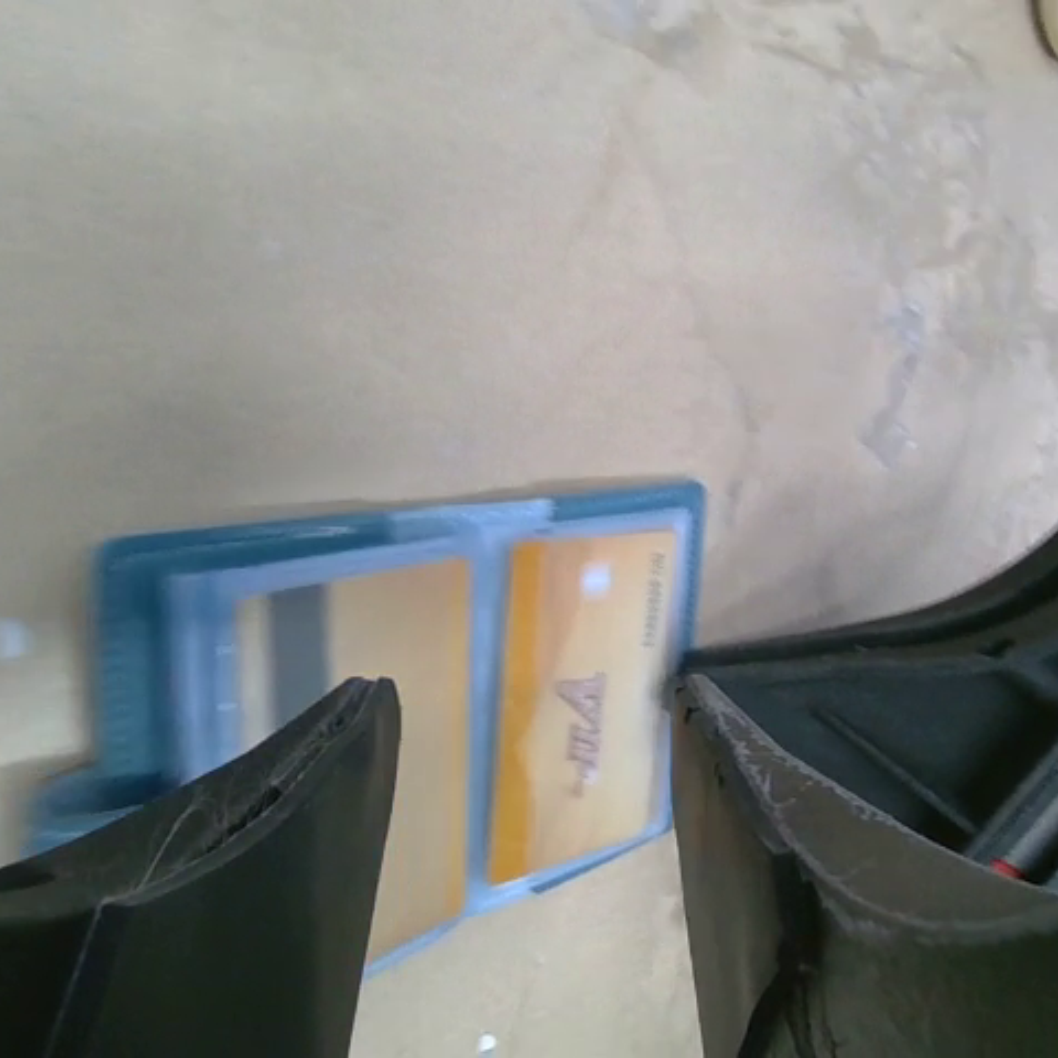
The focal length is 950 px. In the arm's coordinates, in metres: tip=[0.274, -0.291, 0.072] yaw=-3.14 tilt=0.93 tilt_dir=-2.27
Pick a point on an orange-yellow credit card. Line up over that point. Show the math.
Orange-yellow credit card: at (589, 649)
Going straight down, the gripper lands at: (369, 631)
Gap right in the image ≈ 0.063 m
Gap up in the image ≈ -0.016 m
Image right, in the arm's axes = (cos(yaw), sin(yaw)) = (cos(-3.14), sin(-3.14)) = (-1.000, -0.002)
Image up, in the arm's axes = (-sin(yaw), cos(yaw)) = (0.002, -1.000)
Move = gap right * image right + gap up * image up = 0.063 * (-1.000, -0.002) + (-0.016) * (0.002, -1.000) = (-0.063, 0.016) m
New position = tip + move = (0.274, -0.291) + (-0.063, 0.016) = (0.211, -0.275) m
Length of the move = sqrt((-0.063)^2 + 0.016^2) = 0.065 m
Lined up before the move (within 0.02 m)? 0.065 >= 0.02, so no
